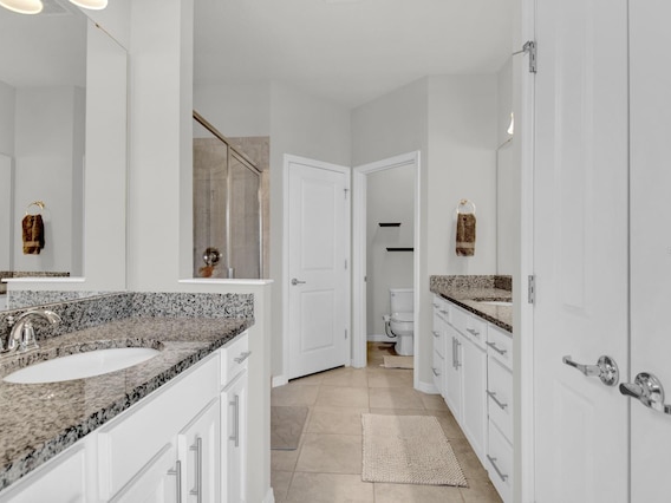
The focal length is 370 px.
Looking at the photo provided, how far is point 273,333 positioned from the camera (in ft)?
11.0

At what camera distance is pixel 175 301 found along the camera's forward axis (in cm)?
168

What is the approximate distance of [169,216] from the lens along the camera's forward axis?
5.53 feet

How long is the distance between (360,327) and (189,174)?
2666mm

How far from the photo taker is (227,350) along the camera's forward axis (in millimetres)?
1350

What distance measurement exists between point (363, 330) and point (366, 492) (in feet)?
6.98

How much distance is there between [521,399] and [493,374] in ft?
1.95

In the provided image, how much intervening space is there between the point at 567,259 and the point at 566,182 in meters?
0.22

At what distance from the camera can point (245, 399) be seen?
1569 millimetres

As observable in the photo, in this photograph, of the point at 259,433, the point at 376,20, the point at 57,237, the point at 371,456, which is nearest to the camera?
the point at 57,237

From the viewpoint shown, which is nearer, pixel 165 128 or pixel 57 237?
pixel 57 237

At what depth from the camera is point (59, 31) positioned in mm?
1347

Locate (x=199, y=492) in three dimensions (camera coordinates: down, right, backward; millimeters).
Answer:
(725, -410, -1106)

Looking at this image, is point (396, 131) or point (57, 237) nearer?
point (57, 237)

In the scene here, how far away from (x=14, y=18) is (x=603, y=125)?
1.75 metres

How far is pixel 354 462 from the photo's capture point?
214cm

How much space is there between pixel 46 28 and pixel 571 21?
1705 mm

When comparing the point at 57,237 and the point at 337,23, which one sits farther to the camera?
the point at 337,23

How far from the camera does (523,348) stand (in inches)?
50.8

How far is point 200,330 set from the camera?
138cm

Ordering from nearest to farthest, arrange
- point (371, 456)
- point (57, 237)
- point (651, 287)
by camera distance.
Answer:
point (651, 287) → point (57, 237) → point (371, 456)

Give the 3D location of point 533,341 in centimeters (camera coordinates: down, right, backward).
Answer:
(31, 67, -126)

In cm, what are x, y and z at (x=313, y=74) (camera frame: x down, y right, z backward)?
(-160, -20, -335)
